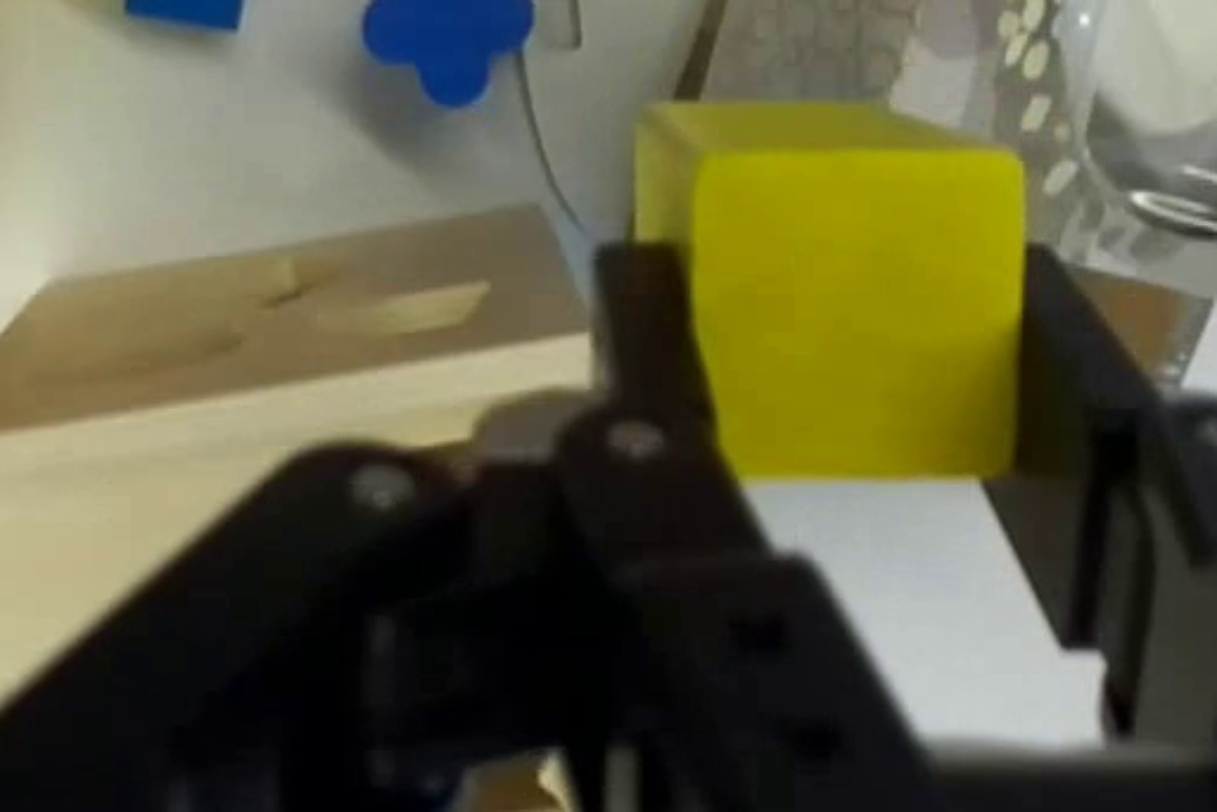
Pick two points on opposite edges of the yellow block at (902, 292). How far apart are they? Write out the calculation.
Physical size ≈ 3.0 cm
Endpoints: (691, 292), (1021, 292)
Size in pixels = 1021 - 691 = 330 px
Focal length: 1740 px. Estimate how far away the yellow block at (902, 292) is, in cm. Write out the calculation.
Distance from the camera = focal length × physical size / size in pixels = 1740 × 3.0 / 330 = 15.8 cm
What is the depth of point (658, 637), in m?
0.10
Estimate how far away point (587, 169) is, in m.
0.48
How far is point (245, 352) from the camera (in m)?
0.37
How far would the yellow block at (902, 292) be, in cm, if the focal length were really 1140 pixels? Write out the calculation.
Distance from the camera = focal length × physical size / size in pixels = 1140 × 3.0 / 330 = 10.4 cm
